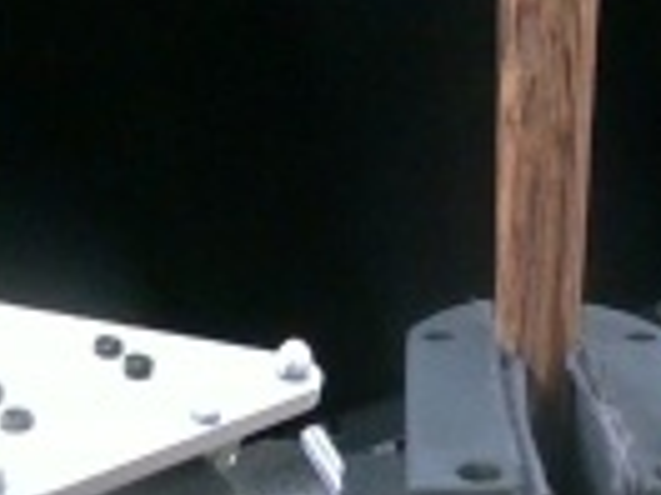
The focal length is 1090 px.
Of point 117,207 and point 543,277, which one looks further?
point 117,207

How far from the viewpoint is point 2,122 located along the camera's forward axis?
1204 millimetres

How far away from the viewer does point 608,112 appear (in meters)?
1.581

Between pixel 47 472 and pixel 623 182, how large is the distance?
1579 millimetres

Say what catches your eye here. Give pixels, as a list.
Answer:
- stick (548,57)

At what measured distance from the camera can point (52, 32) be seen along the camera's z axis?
3.904ft

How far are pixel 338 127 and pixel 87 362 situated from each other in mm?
1222

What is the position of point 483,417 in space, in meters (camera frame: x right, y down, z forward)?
(0.012, 0.014, 0.087)

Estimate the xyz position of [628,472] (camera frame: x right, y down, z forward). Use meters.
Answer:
(0.022, 0.016, 0.076)

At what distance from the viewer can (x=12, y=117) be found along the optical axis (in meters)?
1.207

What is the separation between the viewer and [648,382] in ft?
0.299

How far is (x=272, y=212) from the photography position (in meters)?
1.383

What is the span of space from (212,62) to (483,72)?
0.375 m

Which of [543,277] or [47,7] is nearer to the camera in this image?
[543,277]

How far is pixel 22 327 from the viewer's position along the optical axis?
0.565 ft

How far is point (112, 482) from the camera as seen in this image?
153 millimetres

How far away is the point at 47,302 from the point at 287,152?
33.7 centimetres

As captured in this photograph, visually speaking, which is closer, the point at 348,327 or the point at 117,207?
the point at 117,207
